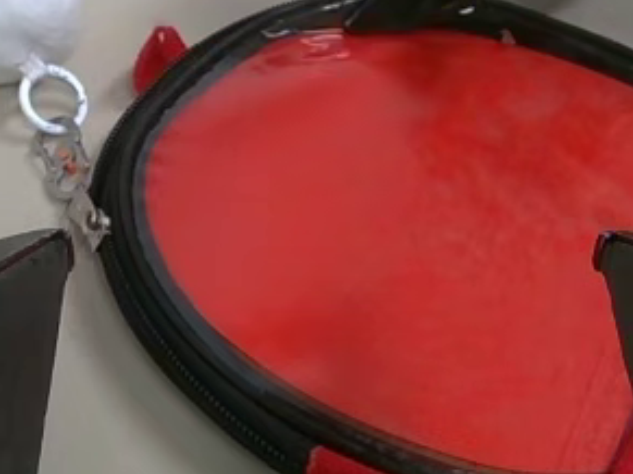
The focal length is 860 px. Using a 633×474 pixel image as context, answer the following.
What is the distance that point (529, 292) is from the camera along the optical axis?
0.745 feet

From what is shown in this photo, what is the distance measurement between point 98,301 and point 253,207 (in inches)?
1.98

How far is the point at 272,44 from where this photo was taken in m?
0.279

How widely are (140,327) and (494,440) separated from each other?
9.2cm

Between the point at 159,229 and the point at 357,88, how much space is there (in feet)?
0.269

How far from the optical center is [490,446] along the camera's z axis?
0.195 meters

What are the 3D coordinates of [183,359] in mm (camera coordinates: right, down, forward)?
(-33, 30, 211)

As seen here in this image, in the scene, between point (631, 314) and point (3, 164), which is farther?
point (3, 164)

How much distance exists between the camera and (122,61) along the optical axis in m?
0.283

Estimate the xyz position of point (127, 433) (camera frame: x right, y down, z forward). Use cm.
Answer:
(-4.7, 4.9, 21.0)

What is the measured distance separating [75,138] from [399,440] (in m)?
0.139

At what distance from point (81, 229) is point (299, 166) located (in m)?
0.066

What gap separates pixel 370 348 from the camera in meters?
0.214

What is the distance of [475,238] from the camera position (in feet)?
0.783

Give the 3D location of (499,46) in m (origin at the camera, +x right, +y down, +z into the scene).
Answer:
(0.061, -0.064, 0.283)

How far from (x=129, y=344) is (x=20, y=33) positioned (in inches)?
4.40

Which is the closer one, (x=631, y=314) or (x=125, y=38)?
(x=631, y=314)

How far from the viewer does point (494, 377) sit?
20.9cm

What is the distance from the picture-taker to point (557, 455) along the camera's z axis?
7.64 inches

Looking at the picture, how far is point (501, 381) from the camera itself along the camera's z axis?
0.684ft
